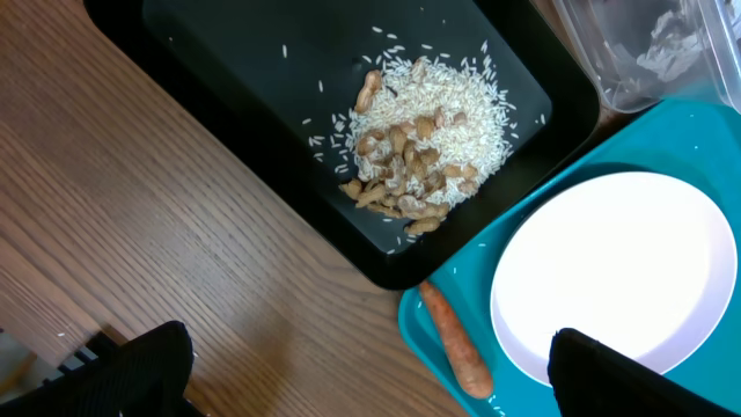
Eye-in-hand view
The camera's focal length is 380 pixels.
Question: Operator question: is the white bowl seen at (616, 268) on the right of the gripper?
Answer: yes

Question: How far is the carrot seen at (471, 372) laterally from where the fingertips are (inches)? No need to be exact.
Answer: 3 right

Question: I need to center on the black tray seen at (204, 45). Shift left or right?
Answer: left

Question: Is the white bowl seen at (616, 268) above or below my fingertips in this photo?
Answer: above

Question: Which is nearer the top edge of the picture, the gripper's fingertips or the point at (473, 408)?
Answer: the gripper's fingertips

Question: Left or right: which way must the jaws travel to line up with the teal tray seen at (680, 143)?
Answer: right

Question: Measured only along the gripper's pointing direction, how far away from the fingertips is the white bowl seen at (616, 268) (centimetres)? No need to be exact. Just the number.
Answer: 18

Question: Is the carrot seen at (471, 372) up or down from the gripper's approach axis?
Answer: down

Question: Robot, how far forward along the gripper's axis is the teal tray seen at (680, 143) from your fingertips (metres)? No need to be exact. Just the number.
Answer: 0.20

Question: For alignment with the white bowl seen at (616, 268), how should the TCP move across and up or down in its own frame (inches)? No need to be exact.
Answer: 8 right; 4 down

